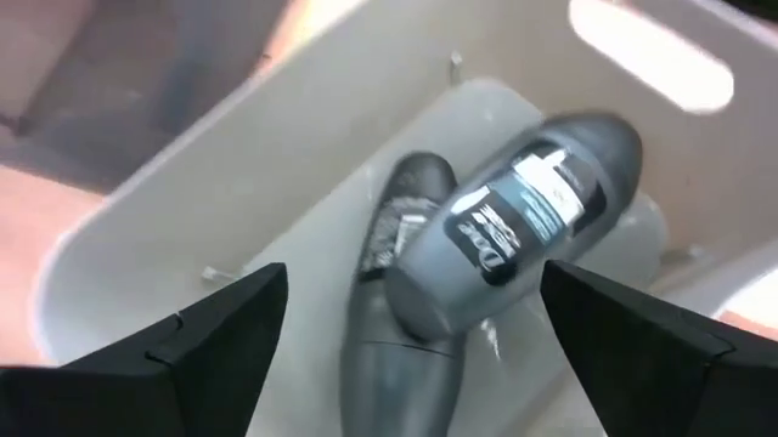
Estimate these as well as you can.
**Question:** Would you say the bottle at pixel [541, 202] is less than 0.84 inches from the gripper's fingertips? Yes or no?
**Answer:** no

